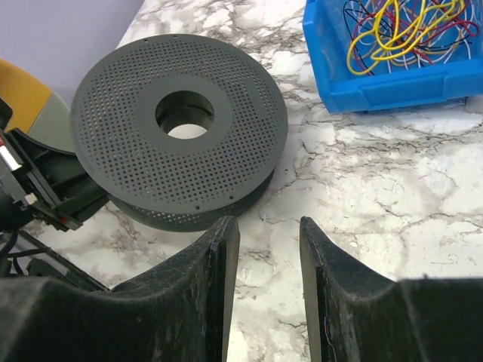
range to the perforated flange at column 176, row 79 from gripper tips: 0.232 m.
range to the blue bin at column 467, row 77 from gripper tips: 0.224 m.
